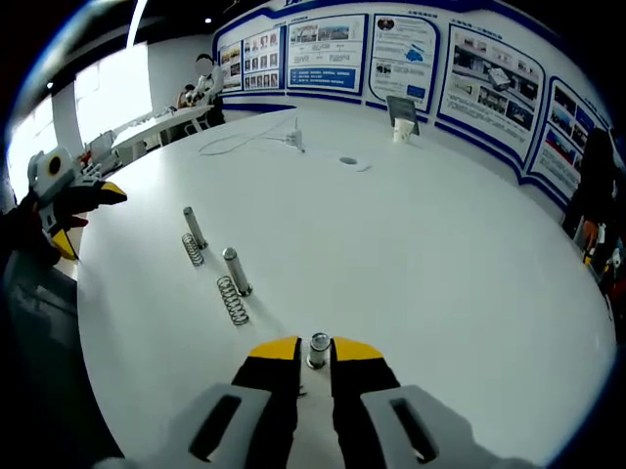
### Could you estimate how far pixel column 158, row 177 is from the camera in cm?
The range from the camera to pixel column 158, row 177 is 38.2 centimetres.

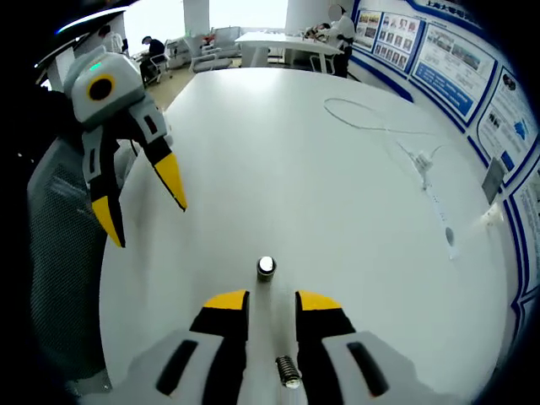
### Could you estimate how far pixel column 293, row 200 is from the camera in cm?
The range from the camera to pixel column 293, row 200 is 22.5 centimetres.

